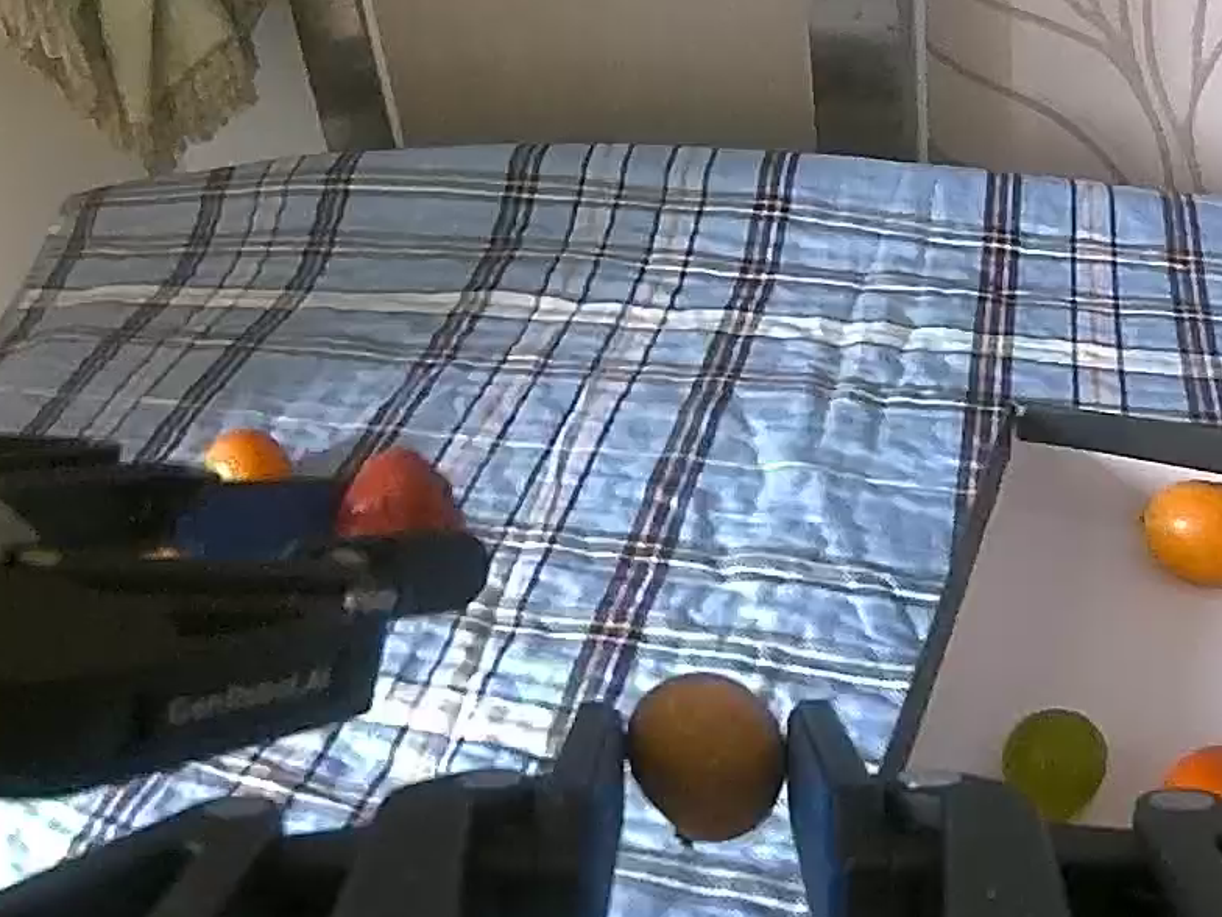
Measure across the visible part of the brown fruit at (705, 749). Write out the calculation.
Real size ≈ 2.0 cm
Edge pixels: (705, 672), (705, 841)
Size in pixels = 841 - 672 = 169 px
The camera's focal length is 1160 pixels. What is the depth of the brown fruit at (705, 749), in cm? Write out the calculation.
Distance = focal length * real size / size in pixels = 1160 * 2.0 / 169 = 13.7 cm
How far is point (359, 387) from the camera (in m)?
0.48
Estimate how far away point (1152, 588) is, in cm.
33.6
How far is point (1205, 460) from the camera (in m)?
0.34
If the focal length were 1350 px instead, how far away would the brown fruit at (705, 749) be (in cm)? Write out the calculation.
Distance = focal length * real size / size in pixels = 1350 * 2.0 / 169 = 16.0 cm
